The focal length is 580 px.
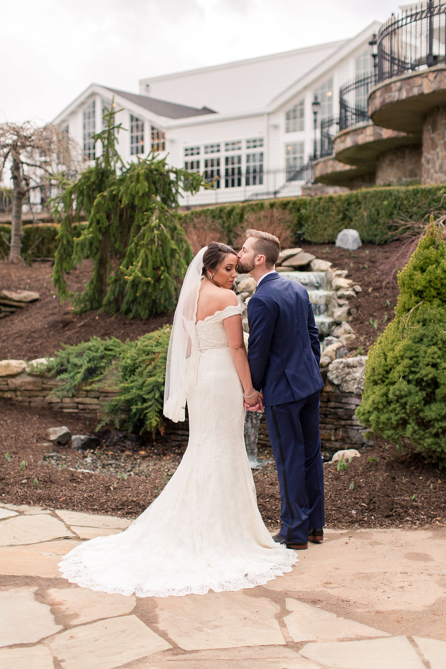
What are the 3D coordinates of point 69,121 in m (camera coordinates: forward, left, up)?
(31.88, 8.46, 11.74)

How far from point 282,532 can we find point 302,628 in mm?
1219

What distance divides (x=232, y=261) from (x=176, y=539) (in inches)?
71.2

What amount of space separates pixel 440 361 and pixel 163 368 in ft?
12.0

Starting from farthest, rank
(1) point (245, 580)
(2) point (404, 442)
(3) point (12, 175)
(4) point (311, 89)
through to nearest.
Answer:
(4) point (311, 89)
(3) point (12, 175)
(2) point (404, 442)
(1) point (245, 580)

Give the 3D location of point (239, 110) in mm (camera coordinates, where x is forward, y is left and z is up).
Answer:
(31641, -922, 12259)

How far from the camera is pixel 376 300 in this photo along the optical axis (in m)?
9.78

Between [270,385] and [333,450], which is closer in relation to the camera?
[270,385]

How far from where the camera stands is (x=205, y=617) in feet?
9.24

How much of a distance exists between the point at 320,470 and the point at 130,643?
186 cm

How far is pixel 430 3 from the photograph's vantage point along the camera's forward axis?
1147cm

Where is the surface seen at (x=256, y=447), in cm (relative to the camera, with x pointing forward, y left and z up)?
(754, -43, -148)

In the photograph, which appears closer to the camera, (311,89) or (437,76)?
(437,76)

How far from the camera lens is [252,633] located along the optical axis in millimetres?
2635

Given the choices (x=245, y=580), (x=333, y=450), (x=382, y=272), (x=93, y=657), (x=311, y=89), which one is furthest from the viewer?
(x=311, y=89)

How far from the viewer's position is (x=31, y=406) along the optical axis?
8.21 meters

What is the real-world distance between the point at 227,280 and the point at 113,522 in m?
2.13

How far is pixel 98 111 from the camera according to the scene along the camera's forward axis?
3042 centimetres

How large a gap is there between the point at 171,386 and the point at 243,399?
53cm

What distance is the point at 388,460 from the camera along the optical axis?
5.16 meters

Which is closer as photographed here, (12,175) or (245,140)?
(12,175)

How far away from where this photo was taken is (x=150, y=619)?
279 cm

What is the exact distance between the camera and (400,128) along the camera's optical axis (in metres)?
13.9
